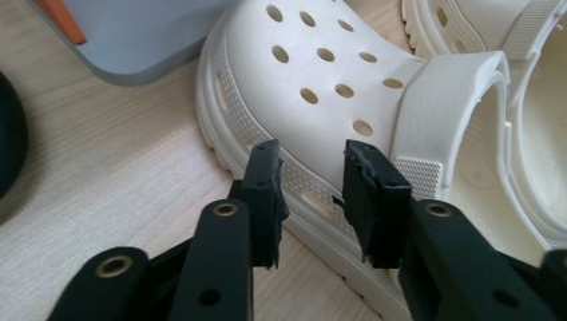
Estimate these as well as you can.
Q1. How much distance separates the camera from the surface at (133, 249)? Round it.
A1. 6 cm

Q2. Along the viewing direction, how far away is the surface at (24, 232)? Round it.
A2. 13 cm

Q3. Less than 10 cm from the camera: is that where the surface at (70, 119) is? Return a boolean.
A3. false

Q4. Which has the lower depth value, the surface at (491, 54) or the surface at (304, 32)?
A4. the surface at (491, 54)

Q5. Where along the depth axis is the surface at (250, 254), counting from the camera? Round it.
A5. 6 cm

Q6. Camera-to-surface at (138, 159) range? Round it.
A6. 16 cm

